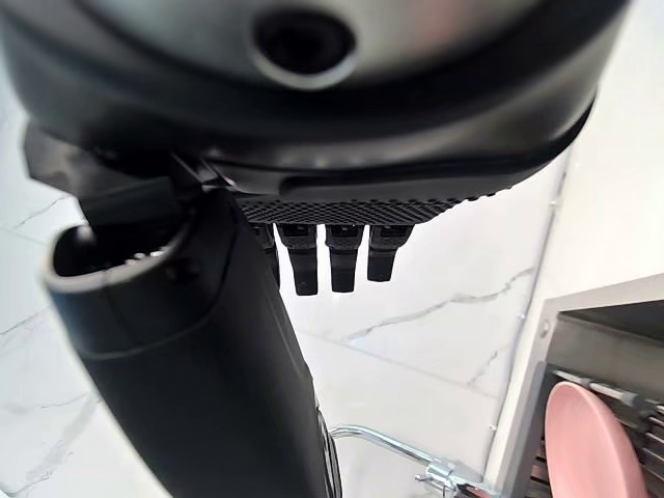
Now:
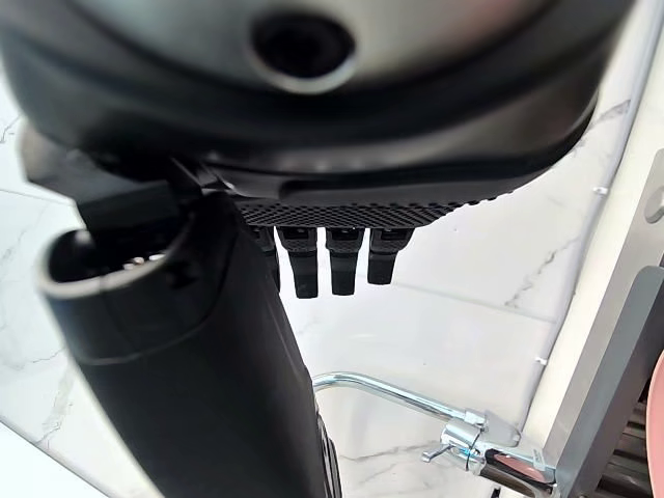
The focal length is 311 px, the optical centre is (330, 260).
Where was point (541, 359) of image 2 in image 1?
[492, 426]
